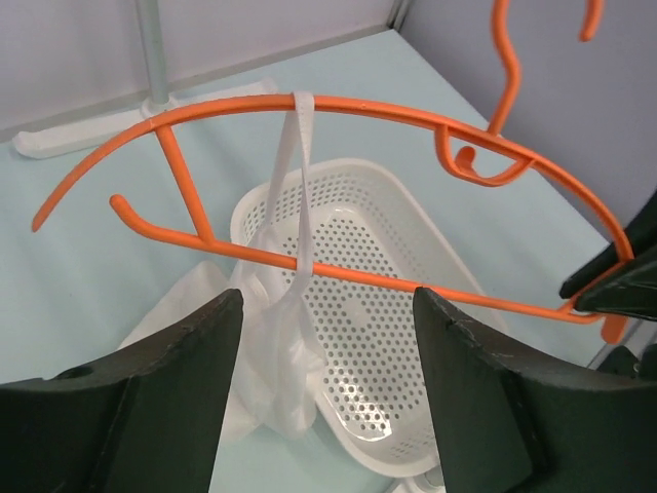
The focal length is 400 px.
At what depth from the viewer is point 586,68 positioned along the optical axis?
64.9 cm

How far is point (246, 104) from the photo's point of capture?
0.564 ft

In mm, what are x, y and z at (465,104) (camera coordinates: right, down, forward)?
(263, -287, 787)

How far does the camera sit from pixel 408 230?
1.791 ft

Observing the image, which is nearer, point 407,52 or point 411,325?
point 411,325

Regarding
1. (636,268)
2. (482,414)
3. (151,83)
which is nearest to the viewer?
(482,414)

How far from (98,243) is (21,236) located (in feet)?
0.278

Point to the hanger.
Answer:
(390,107)

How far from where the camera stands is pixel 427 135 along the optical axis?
71.7 centimetres

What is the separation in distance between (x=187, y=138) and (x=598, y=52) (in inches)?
25.75

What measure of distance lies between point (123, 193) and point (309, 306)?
0.948 feet

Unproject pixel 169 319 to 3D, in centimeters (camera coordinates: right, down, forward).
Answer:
(-19.0, 8.2, 46.8)

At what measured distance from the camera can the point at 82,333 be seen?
0.441 m

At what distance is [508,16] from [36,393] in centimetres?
86.0

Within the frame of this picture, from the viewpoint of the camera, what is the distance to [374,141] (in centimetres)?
67.9

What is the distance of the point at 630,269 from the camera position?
0.879ft

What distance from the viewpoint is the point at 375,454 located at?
0.416 metres

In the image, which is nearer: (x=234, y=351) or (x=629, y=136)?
(x=234, y=351)

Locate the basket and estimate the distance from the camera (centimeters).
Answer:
(400, 308), 54.2 centimeters
